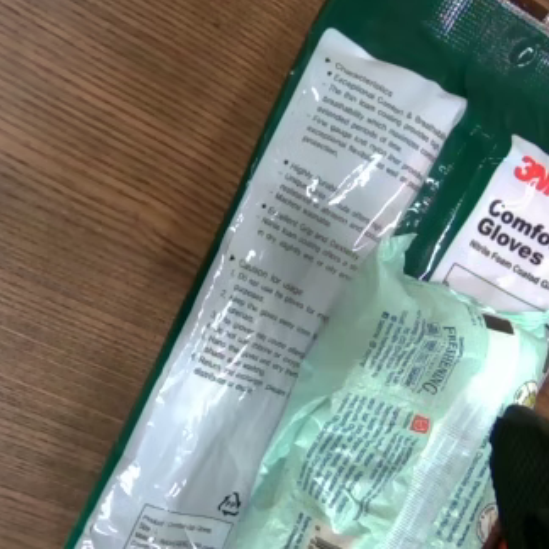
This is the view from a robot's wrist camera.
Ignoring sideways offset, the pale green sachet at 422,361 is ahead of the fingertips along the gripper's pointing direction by 4.9 cm.
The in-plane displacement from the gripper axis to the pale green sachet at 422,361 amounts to 5.8 cm right and 2.1 cm down.
